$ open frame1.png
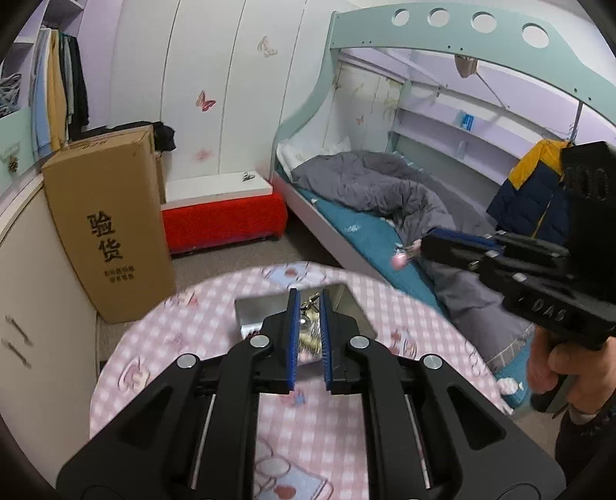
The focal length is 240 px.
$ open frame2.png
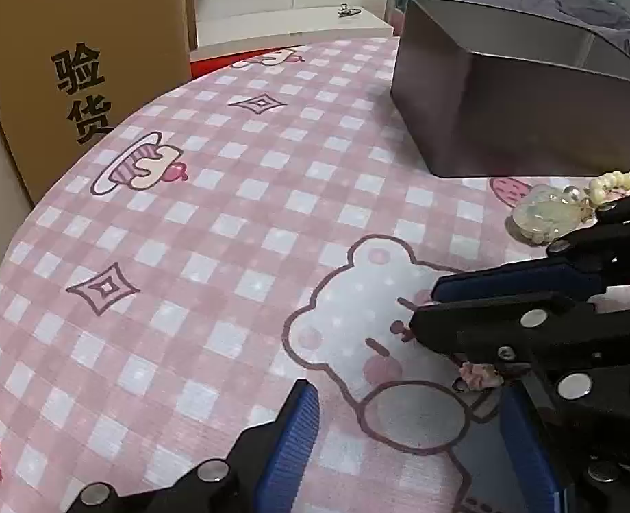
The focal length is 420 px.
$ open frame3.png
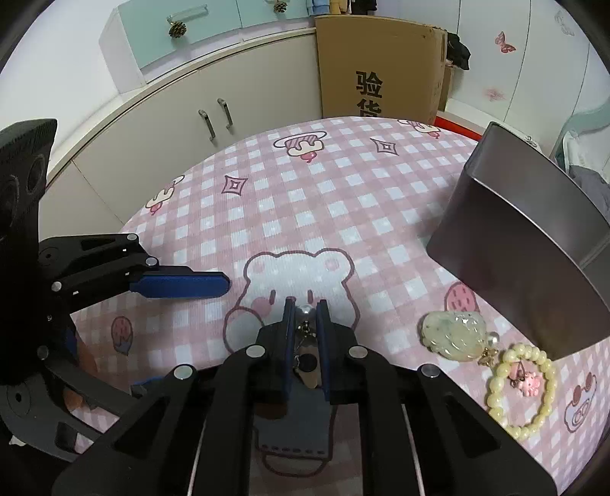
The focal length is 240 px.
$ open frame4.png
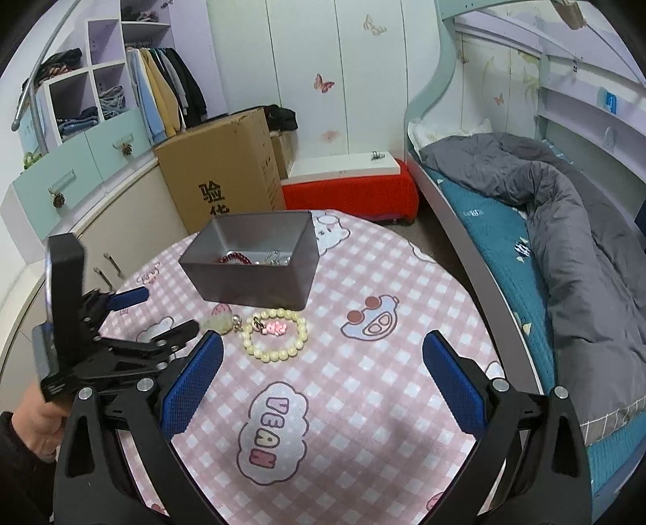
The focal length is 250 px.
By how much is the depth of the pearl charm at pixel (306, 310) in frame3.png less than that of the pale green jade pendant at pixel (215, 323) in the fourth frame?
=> 131 mm.
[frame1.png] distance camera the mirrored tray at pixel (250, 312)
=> 272 mm.
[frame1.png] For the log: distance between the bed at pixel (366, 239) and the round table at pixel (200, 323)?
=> 867 mm.
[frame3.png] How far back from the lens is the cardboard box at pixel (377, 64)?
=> 584 mm.
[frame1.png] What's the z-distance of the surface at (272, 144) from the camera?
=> 1532 mm.
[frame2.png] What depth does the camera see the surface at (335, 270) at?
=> 159 mm.
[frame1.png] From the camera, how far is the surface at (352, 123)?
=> 1735 mm.
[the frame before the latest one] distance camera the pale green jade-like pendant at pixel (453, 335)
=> 101 mm.
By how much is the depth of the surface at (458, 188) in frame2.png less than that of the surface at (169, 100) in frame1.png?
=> 818 mm.
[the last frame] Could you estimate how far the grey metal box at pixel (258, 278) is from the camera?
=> 239 mm.
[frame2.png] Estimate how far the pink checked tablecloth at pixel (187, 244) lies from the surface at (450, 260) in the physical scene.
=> 107 mm.
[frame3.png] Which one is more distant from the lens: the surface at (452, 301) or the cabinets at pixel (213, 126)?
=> The cabinets at pixel (213, 126).
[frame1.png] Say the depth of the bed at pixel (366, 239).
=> 1043 mm.
